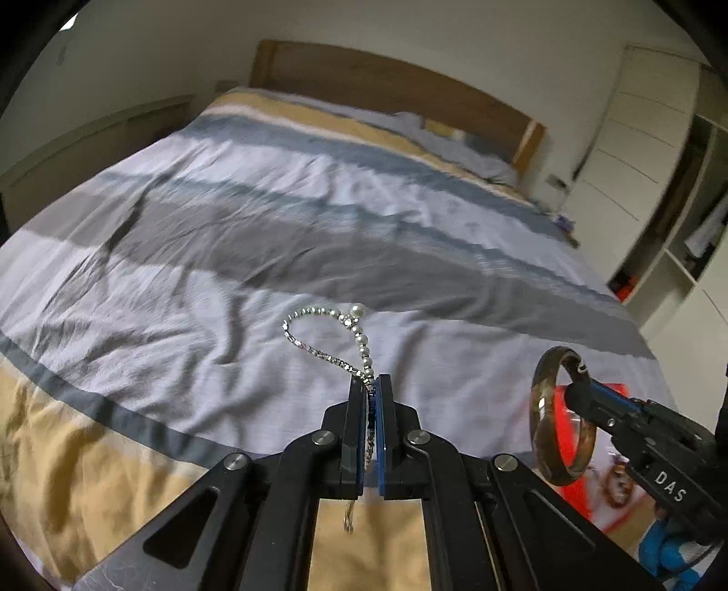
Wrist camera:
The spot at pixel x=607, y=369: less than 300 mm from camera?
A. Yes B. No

B.

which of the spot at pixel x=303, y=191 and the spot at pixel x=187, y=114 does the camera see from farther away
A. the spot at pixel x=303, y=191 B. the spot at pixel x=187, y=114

B.

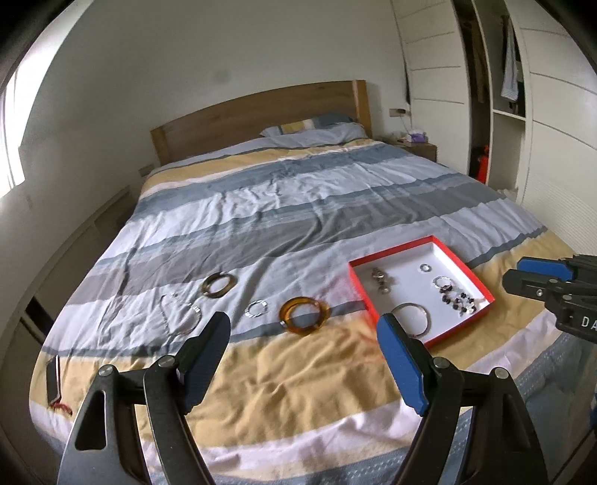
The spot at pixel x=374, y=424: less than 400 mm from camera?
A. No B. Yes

B.

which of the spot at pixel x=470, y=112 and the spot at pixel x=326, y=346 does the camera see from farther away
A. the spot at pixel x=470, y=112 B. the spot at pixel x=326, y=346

A.

